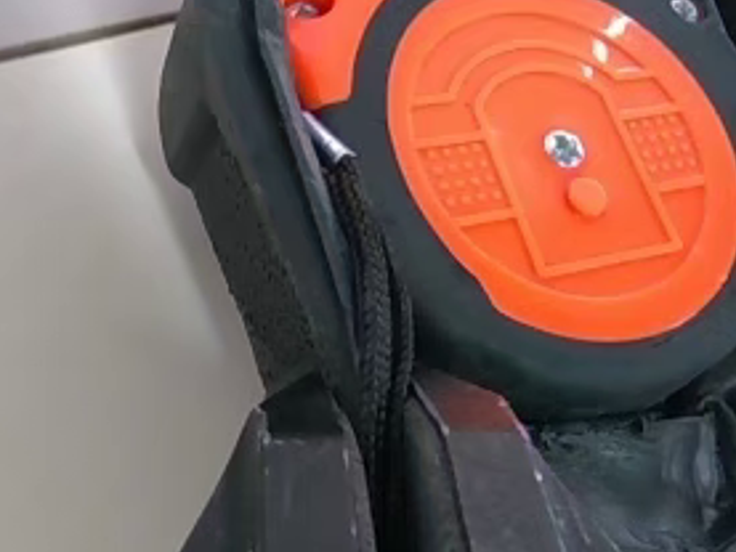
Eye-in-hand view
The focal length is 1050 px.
Query: I need to know if the point at 357,460 is closer than 20 cm to the camera.
Result: Yep
Query: I'm trying to tell which is farther from the camera, the point at 471,49 or the point at 564,508.
Result: The point at 471,49
Query: Distance, the point at 564,508 to the point at 357,460? Use cm.
Result: 1.5 cm
Query: Measure how far the point at 19,155 and the point at 336,104 are from each other. Use cm.
Result: 3.9 cm
Query: Tell me the distance from the viewpoint to the point at 136,378. Use cm.
Result: 11.3 cm
Query: depth of the point at 126,277
Use cm.
Result: 11.8 cm
Query: What's the range from the camera to the point at 336,104? Use cm.
Result: 10.8 cm
